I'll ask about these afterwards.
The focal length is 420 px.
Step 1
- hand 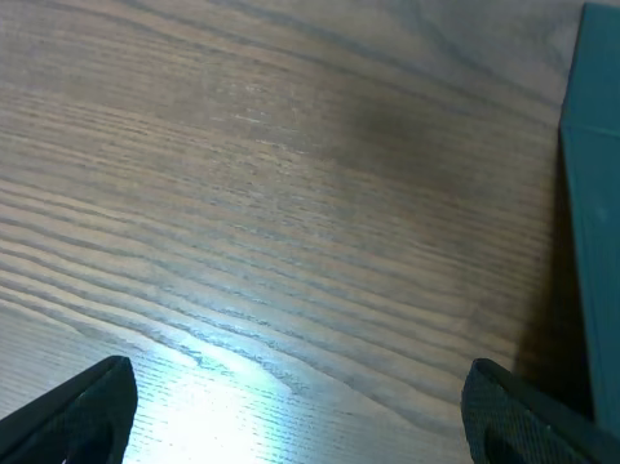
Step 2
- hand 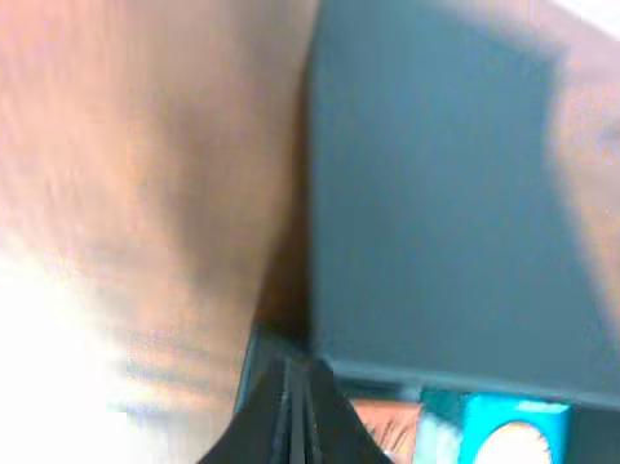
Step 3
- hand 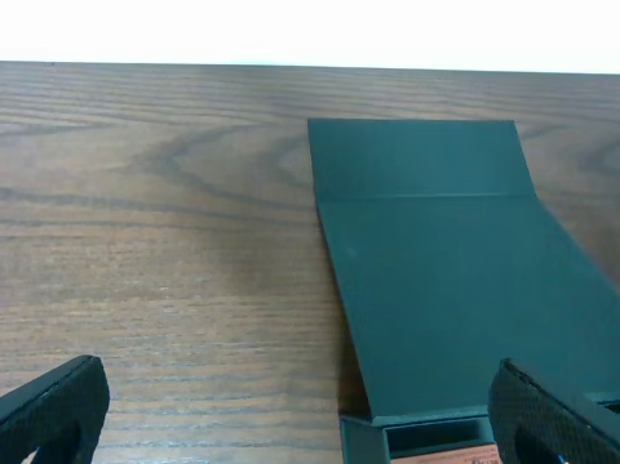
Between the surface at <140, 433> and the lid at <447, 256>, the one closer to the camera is the surface at <140, 433>.
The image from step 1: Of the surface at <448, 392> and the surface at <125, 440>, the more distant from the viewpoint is the surface at <448, 392>.
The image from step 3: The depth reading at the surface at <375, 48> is fifteen inches.
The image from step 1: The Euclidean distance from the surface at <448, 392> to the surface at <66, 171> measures eleven inches.
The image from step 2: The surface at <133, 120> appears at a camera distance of eight inches.
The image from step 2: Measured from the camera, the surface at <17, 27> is seven inches away.
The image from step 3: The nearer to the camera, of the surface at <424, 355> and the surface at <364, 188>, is the surface at <424, 355>.
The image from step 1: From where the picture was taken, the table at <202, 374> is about ten inches away.
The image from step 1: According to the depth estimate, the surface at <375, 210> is ten inches from the camera.
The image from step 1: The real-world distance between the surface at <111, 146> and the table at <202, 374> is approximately six inches.
